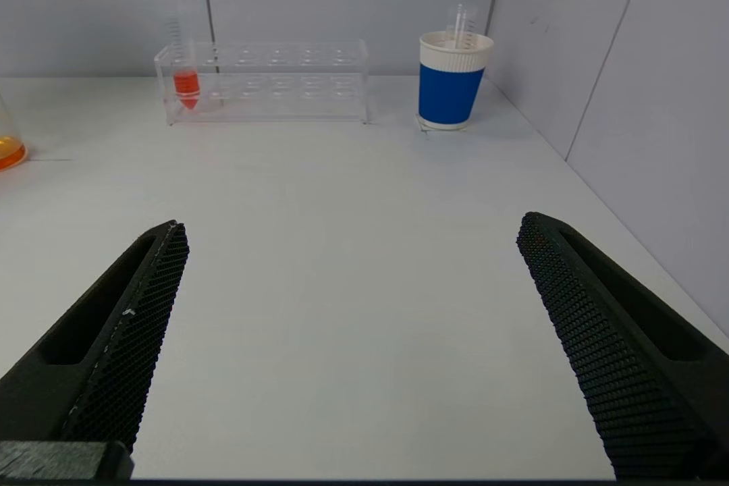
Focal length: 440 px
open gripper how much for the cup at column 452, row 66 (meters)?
0.06 m
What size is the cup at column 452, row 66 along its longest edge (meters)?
0.09 m
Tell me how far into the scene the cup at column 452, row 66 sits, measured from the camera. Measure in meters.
0.45 m
